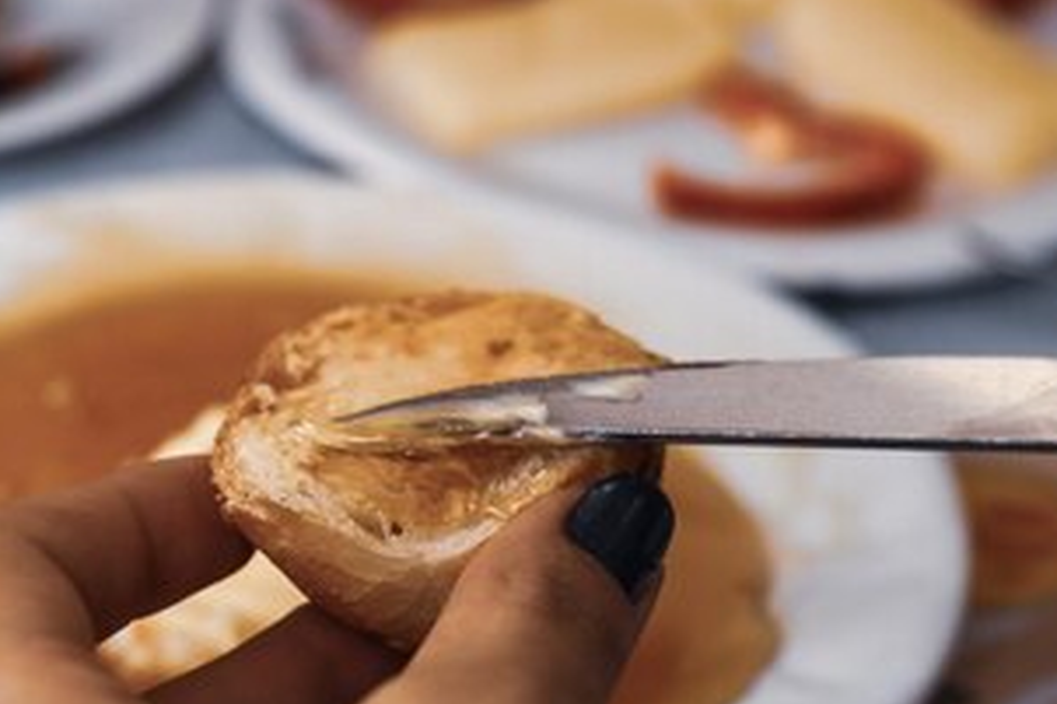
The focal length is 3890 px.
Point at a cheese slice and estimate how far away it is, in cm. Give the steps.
Position in the image: (547, 57)
Edge pixels: (369, 89), (736, 26)
Size in pixels = √((736 - 369)² + (89 - 26)²) = 372 px
Actual size ≈ 6.6 cm
Depth = focal length · actual size / size in pixels = 3890 · 6.6 / 372 = 69.0 cm
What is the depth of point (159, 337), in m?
0.588
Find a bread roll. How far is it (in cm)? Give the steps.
Position in the image: (404, 499)
Edge pixels: (250, 537), (610, 327)
Size in pixels = √((610 - 250)² + (537 - 327)²) = 417 px
Actual size ≈ 4.9 cm
Depth = focal length · actual size / size in pixels = 3890 · 4.9 / 417 = 45.7 cm
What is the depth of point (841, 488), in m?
0.559
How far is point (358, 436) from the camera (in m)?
0.463
